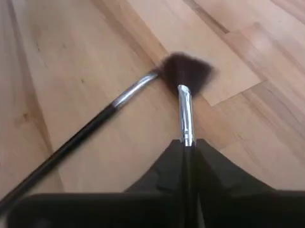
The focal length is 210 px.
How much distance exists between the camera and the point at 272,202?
1.52 inches

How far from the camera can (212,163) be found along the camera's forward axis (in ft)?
0.26

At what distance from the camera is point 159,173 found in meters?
0.07

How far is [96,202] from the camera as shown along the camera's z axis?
0.119ft

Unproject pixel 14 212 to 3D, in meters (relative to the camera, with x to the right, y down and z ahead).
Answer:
(-0.024, 0.017, 0.038)

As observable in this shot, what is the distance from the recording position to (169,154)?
0.09 meters

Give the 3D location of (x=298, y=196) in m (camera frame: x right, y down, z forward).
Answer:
(0.026, 0.015, 0.034)

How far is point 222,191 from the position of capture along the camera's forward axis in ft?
0.21

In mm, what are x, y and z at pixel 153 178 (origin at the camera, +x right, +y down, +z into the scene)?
(0, 21, 66)

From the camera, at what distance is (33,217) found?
0.04 meters

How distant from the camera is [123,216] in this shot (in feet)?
0.12

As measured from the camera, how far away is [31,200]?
3.7 centimetres
